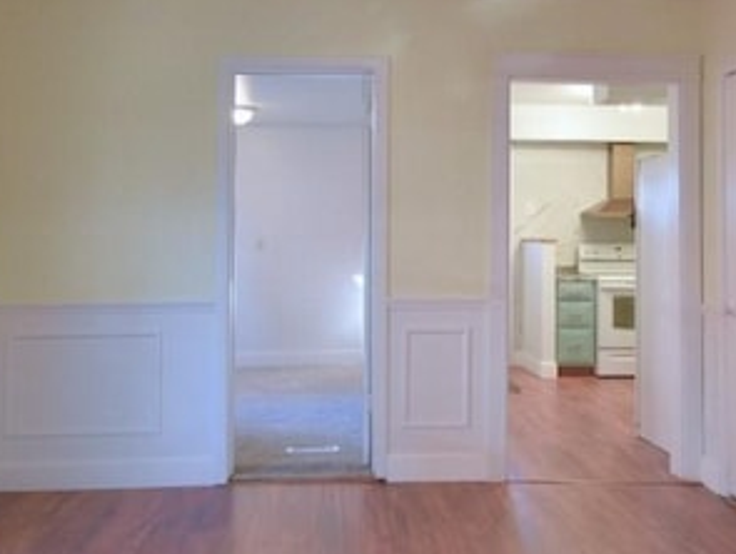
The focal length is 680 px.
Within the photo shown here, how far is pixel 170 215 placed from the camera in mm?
3327

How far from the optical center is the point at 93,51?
128 inches

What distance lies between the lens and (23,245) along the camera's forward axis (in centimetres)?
328

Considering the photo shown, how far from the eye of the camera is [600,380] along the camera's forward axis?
19.7 ft

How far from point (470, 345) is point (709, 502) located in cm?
130

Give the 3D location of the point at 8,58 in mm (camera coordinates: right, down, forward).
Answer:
(-1752, -1073, 3228)

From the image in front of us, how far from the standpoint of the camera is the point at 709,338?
344 centimetres

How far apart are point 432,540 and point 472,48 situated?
7.62ft

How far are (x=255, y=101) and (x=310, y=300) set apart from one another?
6.82ft

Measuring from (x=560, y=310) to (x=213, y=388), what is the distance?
377 centimetres

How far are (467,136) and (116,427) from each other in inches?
89.4

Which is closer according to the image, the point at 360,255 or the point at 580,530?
the point at 580,530

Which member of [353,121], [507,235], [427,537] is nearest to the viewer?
[427,537]

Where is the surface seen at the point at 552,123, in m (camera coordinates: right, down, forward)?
(1.72, -1.45, 6.25)

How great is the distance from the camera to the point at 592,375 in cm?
618

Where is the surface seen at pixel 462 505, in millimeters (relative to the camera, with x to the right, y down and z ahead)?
(434, 1035, 3195)

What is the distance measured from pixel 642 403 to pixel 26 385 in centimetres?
351

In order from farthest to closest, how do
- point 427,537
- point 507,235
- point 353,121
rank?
point 353,121 → point 507,235 → point 427,537

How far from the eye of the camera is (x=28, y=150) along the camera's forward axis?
3.26 meters

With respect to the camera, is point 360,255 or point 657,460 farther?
point 360,255

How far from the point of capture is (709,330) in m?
3.44

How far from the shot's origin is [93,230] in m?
3.31

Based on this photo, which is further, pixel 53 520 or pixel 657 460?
pixel 657 460
